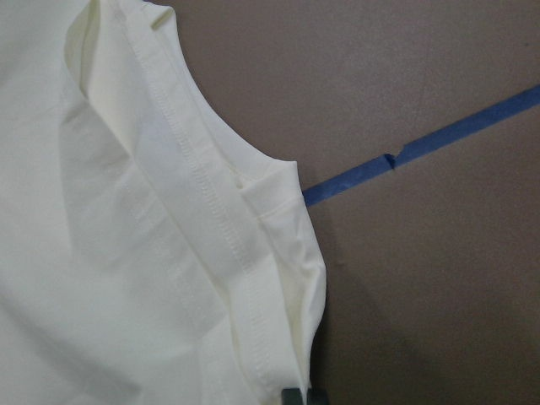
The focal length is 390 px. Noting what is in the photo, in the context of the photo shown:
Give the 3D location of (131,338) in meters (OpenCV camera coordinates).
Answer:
(-0.076, 0.074, 0.211)

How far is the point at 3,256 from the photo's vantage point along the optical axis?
25.1cm

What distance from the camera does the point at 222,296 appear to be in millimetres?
206

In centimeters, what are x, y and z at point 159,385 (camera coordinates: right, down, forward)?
(-5.7, 9.4, 20.0)

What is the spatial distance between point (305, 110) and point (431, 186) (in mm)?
87

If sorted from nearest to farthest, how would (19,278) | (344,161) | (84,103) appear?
1. (344,161)
2. (19,278)
3. (84,103)

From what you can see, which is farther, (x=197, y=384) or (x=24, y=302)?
(x=24, y=302)

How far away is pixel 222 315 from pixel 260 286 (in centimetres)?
2.6

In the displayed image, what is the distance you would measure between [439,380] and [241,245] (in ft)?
0.372

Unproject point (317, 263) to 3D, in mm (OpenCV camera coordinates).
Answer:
(24, 32, 199)

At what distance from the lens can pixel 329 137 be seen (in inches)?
8.95

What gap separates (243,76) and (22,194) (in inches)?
6.98

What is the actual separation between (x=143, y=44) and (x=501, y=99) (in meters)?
0.244

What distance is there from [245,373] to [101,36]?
0.275 metres

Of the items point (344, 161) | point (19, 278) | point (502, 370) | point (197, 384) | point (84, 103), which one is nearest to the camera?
point (502, 370)

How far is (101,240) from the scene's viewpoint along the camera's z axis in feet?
0.775

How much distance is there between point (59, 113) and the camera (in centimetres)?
29.3

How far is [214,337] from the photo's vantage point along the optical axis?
0.200m

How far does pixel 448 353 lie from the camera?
0.585 ft

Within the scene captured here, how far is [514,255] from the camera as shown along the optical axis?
183 mm

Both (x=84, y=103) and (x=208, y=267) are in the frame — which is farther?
(x=84, y=103)

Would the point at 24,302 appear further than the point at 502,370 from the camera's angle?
Yes

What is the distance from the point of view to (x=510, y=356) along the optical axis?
0.171 metres
